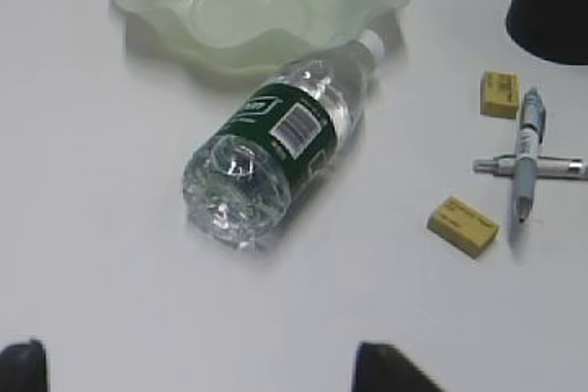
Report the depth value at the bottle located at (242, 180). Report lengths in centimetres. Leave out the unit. 41.9
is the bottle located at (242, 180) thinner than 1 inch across no
